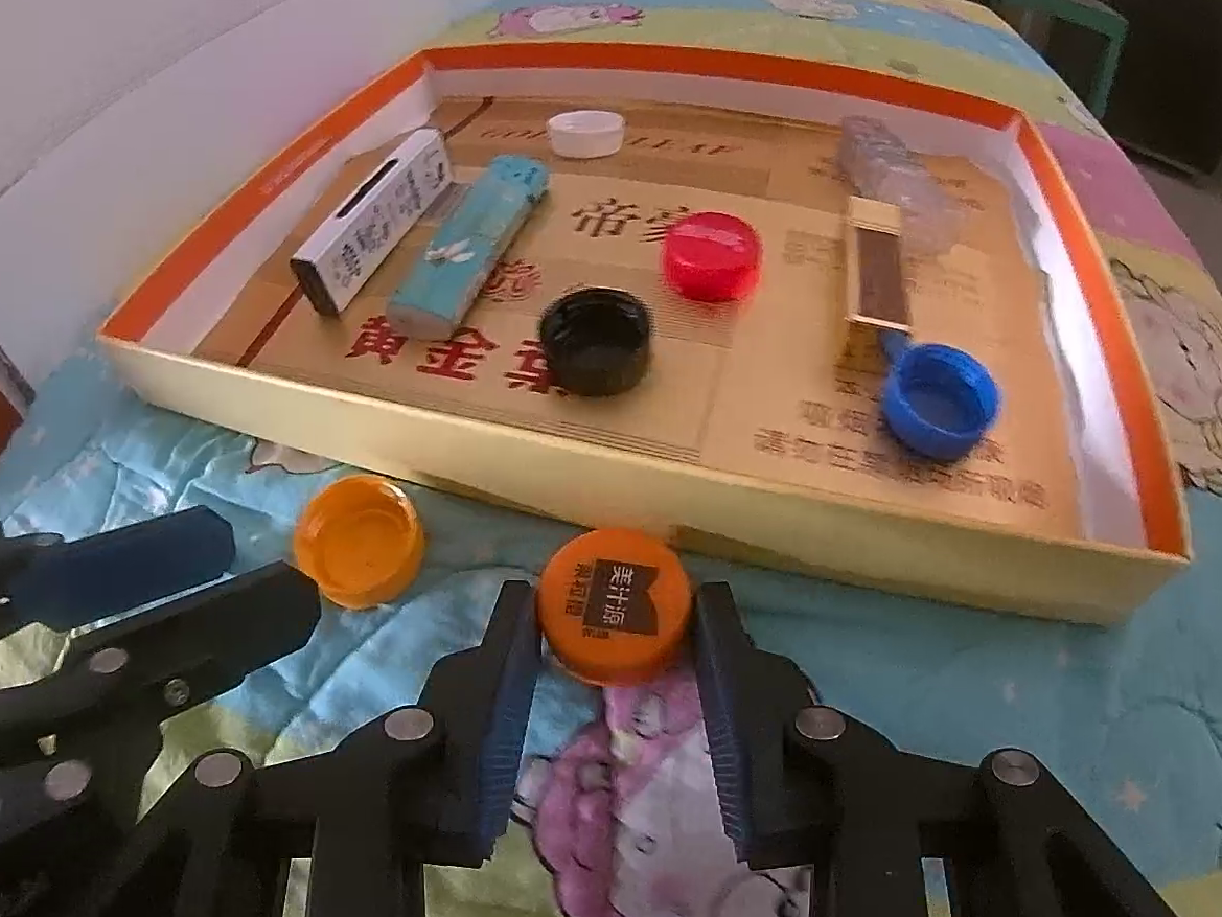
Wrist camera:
Question: Which direction, left or right, is a sideways-moving arm going if it passes over the printed orange cap @ (612, 593) before the blue cap @ (937, 390)?
Answer: Right

Question: Is it true that the printed orange cap @ (612, 593) is closer to the camera than the red cap @ (711, 253)?
Answer: Yes

Question: Were the wrist camera rolled upside down about its lens axis, would the red cap @ (711, 253) show up to the left or right of the blue cap @ (937, 390)?
Answer: Right

Question: If the photo were read like a map with north at the top, which of the printed orange cap @ (612, 593) or the red cap @ (711, 253) would be further north?
Answer: The red cap

